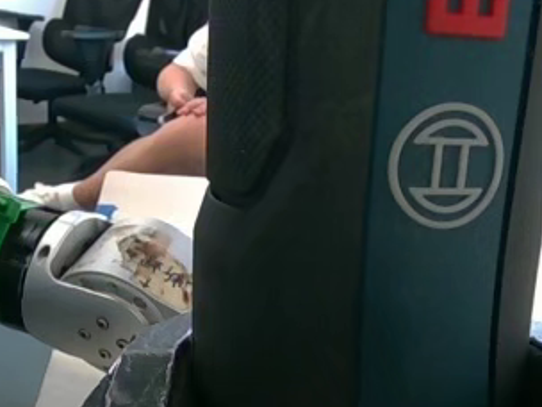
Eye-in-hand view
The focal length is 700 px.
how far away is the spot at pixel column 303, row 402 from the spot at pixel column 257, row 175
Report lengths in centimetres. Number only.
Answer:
2.2
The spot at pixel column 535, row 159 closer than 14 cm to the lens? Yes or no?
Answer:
Yes.
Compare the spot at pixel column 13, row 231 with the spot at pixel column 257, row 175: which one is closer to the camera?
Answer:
spot at pixel column 257, row 175
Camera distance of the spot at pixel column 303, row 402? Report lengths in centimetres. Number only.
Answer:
6.7
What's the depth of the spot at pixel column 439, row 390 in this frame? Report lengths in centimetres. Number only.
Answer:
6.7
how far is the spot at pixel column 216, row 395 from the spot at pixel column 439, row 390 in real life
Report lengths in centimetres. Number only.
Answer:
2.3
